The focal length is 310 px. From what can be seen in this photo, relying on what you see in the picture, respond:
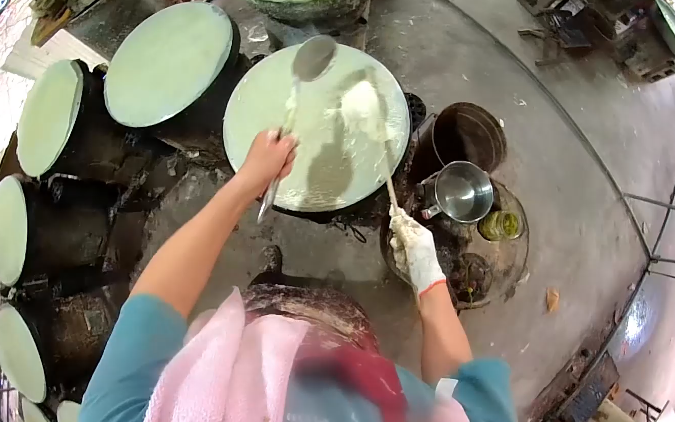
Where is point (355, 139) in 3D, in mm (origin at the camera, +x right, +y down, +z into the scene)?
(36, -145, 621)

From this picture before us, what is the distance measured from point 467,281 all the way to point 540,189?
99.8 centimetres

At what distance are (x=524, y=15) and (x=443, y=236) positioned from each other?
1841 millimetres

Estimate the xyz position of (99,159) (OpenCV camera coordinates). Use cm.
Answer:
(-77.0, -19.8, 79.5)

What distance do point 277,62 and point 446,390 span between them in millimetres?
681

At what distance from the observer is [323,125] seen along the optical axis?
24.55 inches

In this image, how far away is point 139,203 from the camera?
3.893 feet

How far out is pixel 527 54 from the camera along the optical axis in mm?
1458

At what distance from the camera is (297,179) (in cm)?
61.7

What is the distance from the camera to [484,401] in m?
0.292

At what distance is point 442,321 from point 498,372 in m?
0.134

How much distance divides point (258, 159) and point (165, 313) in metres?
0.234

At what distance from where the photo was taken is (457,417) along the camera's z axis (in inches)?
8.93

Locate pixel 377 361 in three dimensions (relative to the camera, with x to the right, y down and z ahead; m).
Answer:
(0.048, 0.180, 0.343)

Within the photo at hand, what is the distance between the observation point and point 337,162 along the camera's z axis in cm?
62.3

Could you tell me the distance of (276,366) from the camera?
0.803 feet

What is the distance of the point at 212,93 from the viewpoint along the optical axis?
0.653 metres
